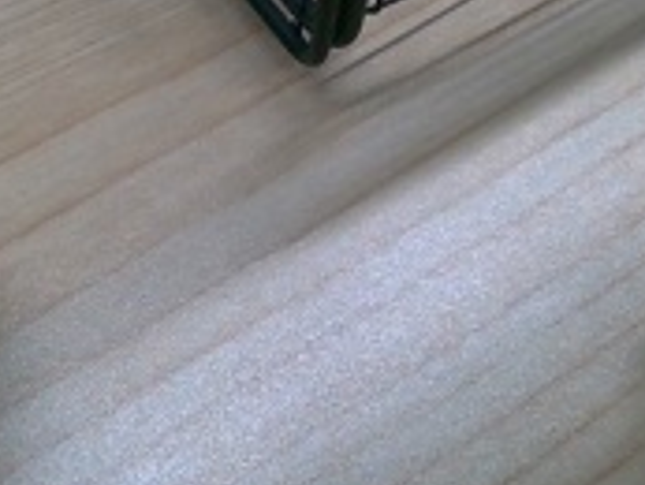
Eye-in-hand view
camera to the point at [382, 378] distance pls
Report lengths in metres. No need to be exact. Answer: 0.10 metres
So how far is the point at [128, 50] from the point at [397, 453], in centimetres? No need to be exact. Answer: 7 centimetres
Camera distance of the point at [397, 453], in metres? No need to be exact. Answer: 0.10 metres
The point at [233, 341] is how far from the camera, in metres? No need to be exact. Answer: 0.10 metres
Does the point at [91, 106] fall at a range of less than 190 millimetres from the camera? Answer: yes
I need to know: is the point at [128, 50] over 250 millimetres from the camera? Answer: no
